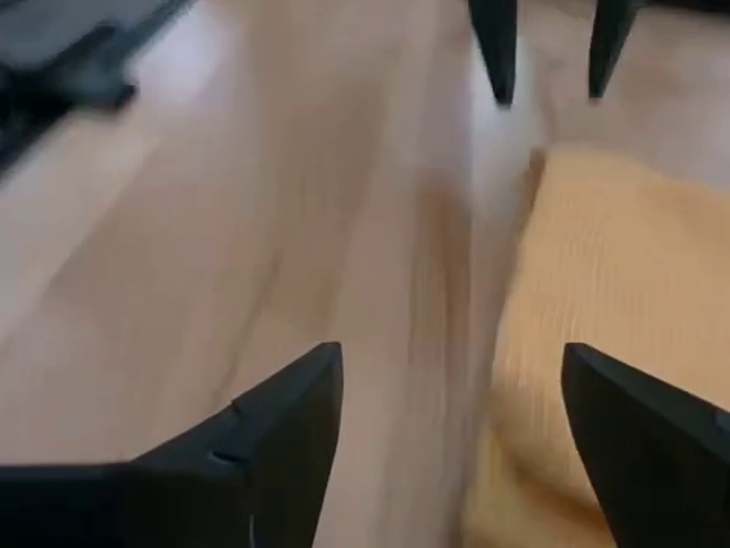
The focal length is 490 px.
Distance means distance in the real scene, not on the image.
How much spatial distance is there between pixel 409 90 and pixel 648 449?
0.234 m

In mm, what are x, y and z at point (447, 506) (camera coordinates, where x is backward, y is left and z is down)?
(-127, -22, 61)

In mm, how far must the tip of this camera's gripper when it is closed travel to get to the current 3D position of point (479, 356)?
53

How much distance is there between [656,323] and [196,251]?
0.541ft

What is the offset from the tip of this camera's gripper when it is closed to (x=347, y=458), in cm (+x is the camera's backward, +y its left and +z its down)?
(-2.6, 2.5, 3.1)

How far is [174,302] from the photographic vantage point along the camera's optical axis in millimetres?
166

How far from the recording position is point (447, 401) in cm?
14.6

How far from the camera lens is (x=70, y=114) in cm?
23.1

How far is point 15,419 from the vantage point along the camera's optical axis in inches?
5.44

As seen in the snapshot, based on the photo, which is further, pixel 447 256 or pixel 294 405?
pixel 447 256

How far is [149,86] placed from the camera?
0.825 feet

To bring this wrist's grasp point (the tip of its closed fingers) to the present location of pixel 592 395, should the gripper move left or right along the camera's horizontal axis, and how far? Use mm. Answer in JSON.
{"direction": "right", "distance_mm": 21}

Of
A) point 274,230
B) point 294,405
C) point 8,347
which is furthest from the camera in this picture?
point 274,230

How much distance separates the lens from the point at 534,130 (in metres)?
0.249

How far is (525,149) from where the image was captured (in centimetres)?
23.7

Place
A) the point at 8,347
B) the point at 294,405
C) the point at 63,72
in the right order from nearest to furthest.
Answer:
the point at 294,405, the point at 8,347, the point at 63,72

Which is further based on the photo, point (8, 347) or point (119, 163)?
point (119, 163)

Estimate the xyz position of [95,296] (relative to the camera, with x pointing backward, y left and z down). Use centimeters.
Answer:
(-16.6, 8.7, 0.7)

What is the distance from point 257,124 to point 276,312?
0.111 metres

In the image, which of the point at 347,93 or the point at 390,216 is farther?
the point at 347,93

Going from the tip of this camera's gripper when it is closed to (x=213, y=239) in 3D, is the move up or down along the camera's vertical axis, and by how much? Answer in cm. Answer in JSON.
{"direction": "up", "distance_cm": 3.1}

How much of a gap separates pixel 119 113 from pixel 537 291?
200mm

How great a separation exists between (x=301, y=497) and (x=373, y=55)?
26.8 centimetres

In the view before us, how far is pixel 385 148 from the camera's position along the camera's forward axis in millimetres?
229

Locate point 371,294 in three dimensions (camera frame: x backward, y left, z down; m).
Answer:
(-0.172, -0.003, 0.007)

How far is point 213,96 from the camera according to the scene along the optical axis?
24.8 cm

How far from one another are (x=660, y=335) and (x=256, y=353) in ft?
0.446
